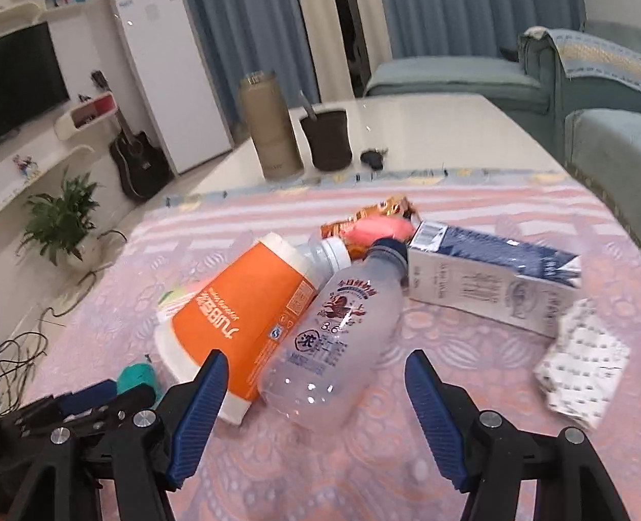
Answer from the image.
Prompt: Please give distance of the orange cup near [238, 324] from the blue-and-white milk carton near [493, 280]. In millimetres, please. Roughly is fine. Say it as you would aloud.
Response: One hundred seventy-three millimetres.

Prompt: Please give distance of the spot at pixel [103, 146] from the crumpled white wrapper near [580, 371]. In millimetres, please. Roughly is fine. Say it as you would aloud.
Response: Two thousand three hundred one millimetres.

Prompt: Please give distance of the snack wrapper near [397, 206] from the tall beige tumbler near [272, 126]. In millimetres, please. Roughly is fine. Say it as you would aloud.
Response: Two hundred fifty-two millimetres.

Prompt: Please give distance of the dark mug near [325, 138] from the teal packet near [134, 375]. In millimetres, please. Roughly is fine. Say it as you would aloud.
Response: Four hundred fourteen millimetres.

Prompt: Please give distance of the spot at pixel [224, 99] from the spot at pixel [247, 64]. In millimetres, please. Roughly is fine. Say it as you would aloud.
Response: Three hundred thirty-four millimetres.

